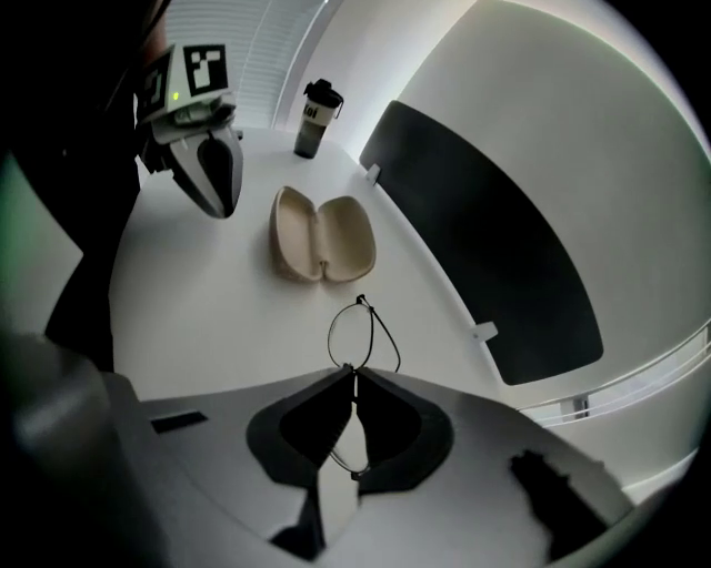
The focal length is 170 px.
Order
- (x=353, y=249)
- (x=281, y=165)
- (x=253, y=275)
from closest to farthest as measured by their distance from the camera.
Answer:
1. (x=253, y=275)
2. (x=353, y=249)
3. (x=281, y=165)

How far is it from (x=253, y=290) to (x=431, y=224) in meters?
0.424

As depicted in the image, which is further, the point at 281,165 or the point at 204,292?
the point at 281,165

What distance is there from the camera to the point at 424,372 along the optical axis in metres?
0.255

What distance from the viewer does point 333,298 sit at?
9.79 inches

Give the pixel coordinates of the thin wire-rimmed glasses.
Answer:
(361,331)

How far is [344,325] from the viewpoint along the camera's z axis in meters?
0.235

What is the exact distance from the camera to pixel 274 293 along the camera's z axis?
21.2 centimetres

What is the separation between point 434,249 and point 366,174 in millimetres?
368

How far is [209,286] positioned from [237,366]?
107 millimetres

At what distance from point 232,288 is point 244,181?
0.822 ft

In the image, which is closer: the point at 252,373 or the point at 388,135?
the point at 252,373

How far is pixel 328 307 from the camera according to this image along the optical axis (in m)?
0.237

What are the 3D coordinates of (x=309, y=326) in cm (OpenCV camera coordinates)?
(-6.3, 6.0, 21.2)

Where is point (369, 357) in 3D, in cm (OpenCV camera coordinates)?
(1.7, 10.9, 22.6)

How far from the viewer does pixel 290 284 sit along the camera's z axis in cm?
22.8

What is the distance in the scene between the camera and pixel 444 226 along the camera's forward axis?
0.382m

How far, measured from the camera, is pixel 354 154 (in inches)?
29.61
